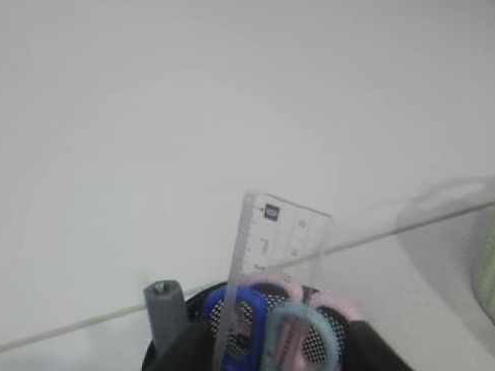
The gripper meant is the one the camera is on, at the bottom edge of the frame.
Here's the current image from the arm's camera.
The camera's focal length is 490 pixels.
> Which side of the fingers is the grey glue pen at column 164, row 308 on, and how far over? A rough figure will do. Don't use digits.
Left: thirty-four millimetres.
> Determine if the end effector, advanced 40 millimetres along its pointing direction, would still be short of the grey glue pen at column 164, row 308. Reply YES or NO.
NO.
